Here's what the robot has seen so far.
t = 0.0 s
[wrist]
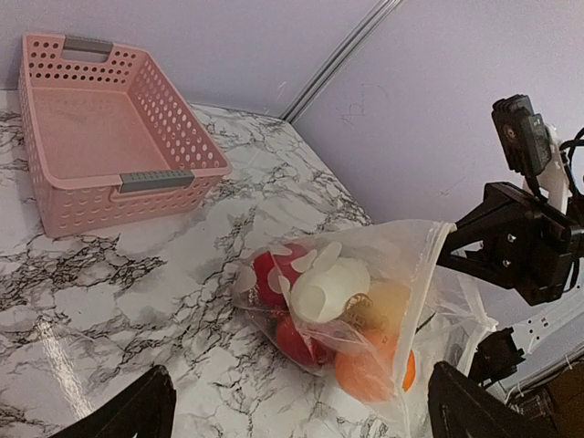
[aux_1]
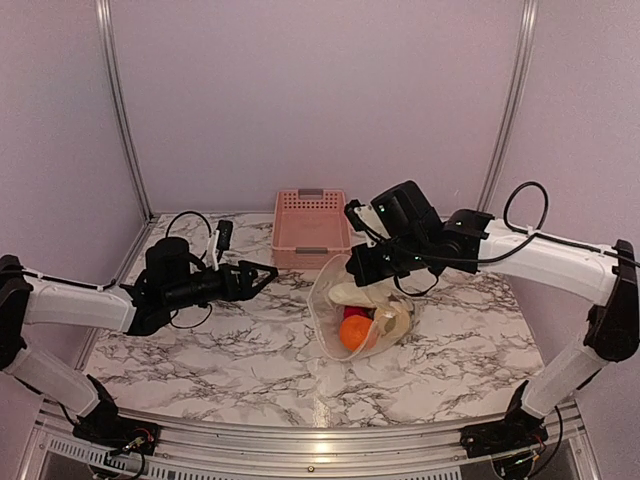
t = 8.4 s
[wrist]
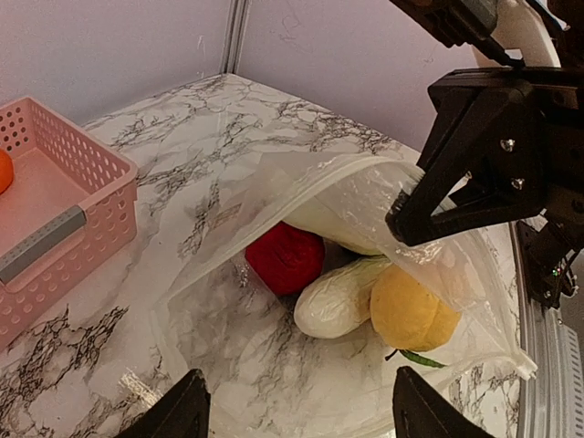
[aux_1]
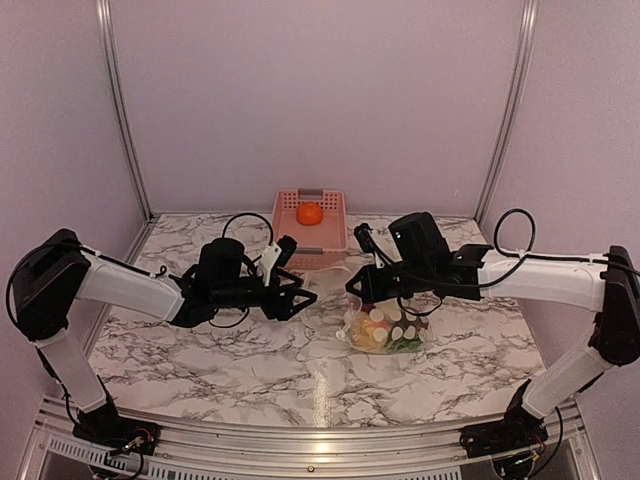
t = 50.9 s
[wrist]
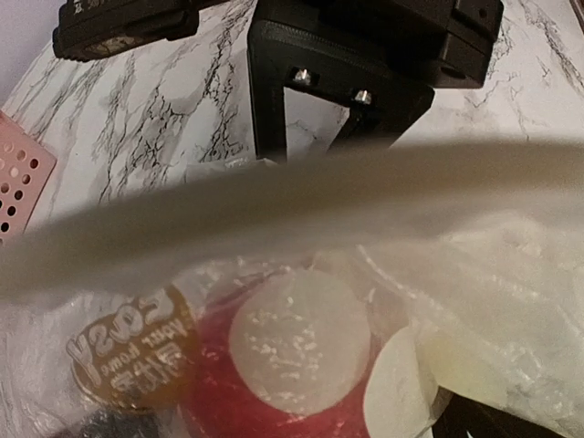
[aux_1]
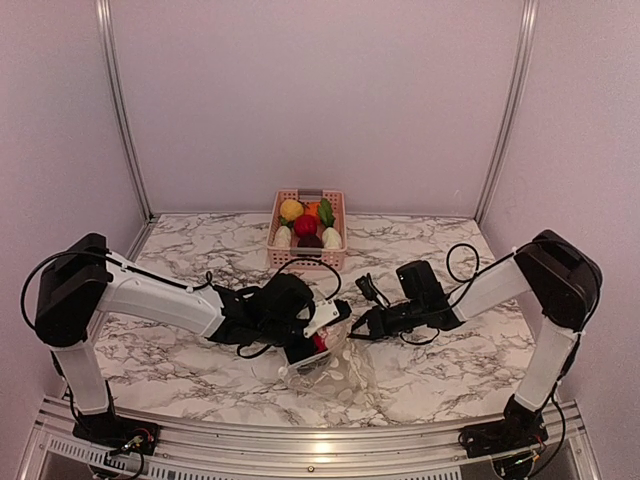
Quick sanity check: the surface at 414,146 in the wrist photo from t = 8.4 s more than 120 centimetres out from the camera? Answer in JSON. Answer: {"value": false}
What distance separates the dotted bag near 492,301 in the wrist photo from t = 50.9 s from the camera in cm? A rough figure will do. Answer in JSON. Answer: {"value_cm": 13}
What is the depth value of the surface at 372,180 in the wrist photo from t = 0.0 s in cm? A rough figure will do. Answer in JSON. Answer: {"value_cm": 78}
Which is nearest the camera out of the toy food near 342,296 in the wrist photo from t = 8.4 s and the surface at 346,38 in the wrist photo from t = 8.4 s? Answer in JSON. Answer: {"value": "toy food near 342,296 in the wrist photo from t = 8.4 s"}
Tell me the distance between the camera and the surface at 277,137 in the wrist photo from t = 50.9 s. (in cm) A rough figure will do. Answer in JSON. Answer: {"value_cm": 10}
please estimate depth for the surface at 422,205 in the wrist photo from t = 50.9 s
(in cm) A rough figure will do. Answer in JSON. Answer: {"value_cm": 15}
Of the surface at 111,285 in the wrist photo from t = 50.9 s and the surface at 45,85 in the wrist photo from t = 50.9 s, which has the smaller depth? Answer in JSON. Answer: {"value": "surface at 111,285 in the wrist photo from t = 50.9 s"}
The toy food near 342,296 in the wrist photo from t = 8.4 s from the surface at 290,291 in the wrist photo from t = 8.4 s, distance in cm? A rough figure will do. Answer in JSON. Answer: {"value_cm": 5}
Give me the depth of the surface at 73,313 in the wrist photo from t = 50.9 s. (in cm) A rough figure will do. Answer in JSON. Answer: {"value_cm": 17}
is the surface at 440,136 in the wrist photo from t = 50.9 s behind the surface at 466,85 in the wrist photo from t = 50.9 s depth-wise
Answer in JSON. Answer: {"value": true}
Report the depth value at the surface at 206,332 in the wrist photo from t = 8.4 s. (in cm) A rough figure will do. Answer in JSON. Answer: {"value_cm": 23}
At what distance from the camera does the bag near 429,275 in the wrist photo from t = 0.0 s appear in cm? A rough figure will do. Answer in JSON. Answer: {"value_cm": 17}
